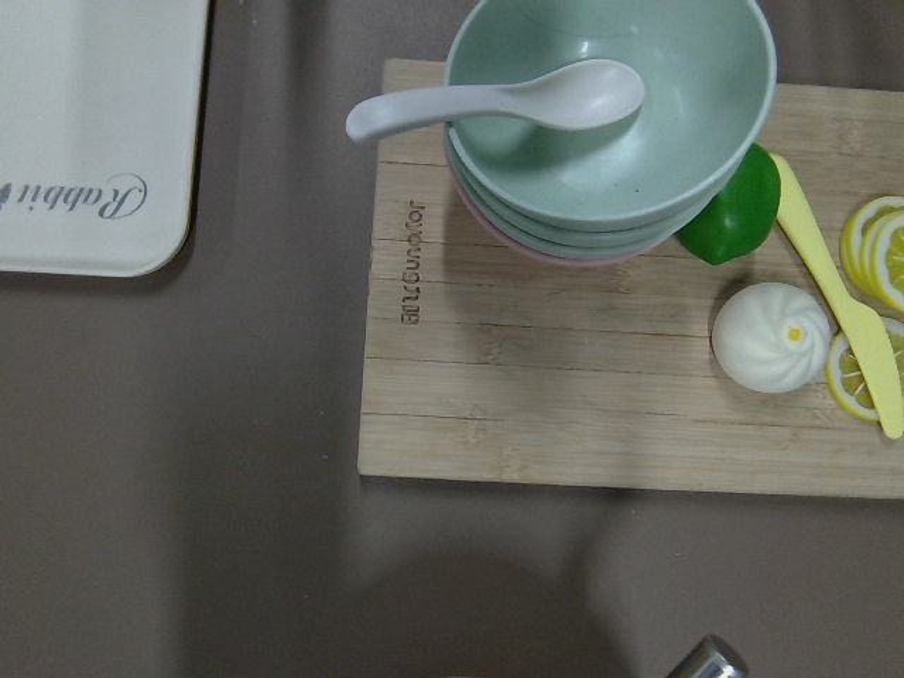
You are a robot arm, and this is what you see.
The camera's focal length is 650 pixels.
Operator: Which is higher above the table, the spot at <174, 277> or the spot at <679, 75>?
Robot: The spot at <679, 75>
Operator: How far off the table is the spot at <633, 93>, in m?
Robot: 0.074 m
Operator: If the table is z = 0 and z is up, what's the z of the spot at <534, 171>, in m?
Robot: 0.067 m
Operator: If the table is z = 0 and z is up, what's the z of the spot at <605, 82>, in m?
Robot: 0.074 m
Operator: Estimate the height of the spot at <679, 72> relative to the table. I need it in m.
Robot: 0.086 m
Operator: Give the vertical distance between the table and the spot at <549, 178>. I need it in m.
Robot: 0.067 m
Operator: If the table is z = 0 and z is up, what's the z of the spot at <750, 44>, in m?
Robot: 0.123 m
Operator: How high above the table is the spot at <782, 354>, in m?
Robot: 0.044 m
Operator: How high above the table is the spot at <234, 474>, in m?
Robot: 0.000 m
